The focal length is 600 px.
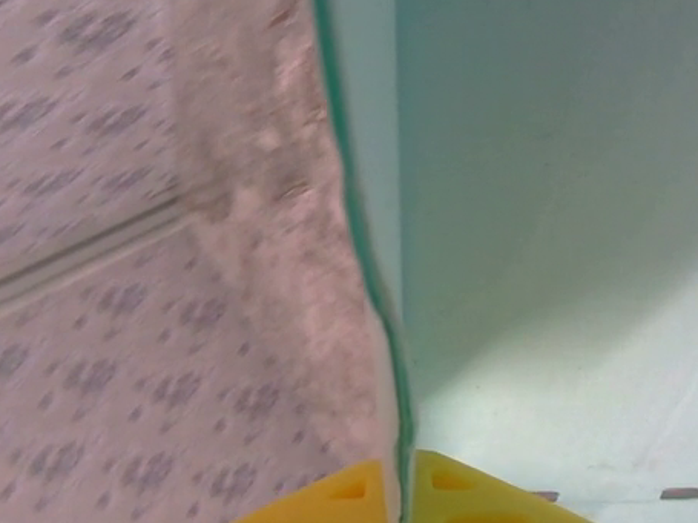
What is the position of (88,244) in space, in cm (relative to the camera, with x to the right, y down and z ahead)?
(-28.1, -1.8, 66.5)

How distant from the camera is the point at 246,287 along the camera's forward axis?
1.855 feet

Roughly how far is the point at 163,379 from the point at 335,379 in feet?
0.89

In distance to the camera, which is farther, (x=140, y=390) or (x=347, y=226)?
(x=140, y=390)

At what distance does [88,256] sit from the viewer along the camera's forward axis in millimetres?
668

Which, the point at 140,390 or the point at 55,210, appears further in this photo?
the point at 140,390

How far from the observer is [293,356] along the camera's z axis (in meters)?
0.55

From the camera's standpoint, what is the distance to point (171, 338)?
0.67 meters

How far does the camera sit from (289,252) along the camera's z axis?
0.40m

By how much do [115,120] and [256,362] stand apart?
30.5 cm

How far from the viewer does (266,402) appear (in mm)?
674

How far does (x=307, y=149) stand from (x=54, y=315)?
1.554ft

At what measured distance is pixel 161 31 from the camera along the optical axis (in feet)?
1.43

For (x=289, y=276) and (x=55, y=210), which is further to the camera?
(x=55, y=210)

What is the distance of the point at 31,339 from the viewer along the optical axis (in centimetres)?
64.1

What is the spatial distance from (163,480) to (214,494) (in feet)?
0.17

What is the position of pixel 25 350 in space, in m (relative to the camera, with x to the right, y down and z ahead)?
(-0.332, 0.092, 0.637)

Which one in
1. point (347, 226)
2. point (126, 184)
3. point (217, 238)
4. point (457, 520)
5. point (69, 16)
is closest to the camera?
point (457, 520)

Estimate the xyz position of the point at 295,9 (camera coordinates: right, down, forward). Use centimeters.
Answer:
(-2.1, -10.1, 24.0)

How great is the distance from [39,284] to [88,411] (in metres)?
0.14

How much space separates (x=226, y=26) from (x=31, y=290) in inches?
18.09

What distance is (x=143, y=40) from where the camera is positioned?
1.425ft

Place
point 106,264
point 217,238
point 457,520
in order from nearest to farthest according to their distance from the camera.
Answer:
point 457,520 < point 217,238 < point 106,264
